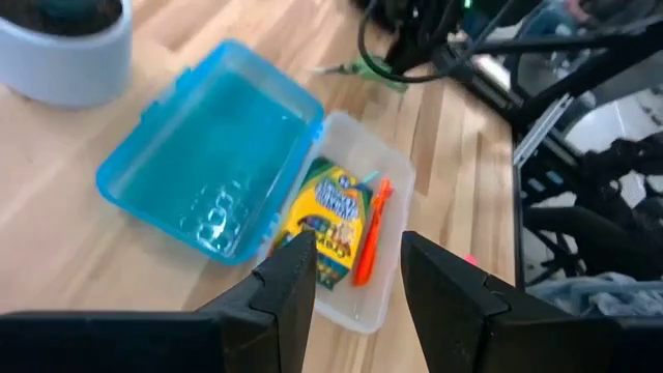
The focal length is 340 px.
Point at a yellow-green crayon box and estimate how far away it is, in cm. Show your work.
Position in the image: (329, 205)
Edges: (292, 207), (361, 239)
Size in the image = sqrt((361 - 292)^2 + (239 - 207)^2) = 76 px
True size: about 7.5 cm
Depth = focal length * true size / size in the image = 340 * 7.5 / 76 = 33.6 cm
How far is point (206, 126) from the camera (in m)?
0.34
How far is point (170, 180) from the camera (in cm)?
29.7
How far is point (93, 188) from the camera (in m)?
0.27
